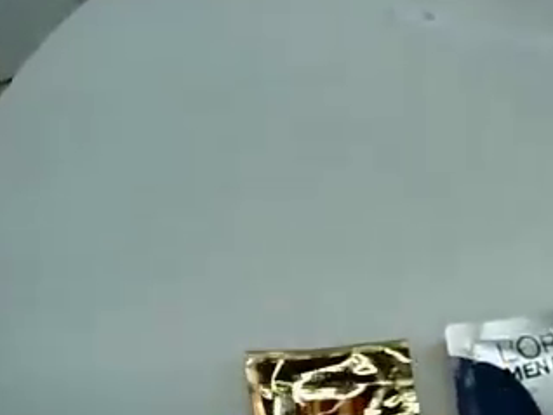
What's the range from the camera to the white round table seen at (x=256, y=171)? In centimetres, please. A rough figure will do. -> About 20 cm.
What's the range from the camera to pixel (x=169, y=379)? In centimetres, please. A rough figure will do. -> About 13 cm.
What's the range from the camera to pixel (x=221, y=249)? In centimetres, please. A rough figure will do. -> About 17 cm.
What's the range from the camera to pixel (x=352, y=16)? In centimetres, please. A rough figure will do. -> About 33 cm.
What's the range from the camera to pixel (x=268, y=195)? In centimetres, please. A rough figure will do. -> About 19 cm.
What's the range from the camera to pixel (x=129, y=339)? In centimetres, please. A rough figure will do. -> About 14 cm.
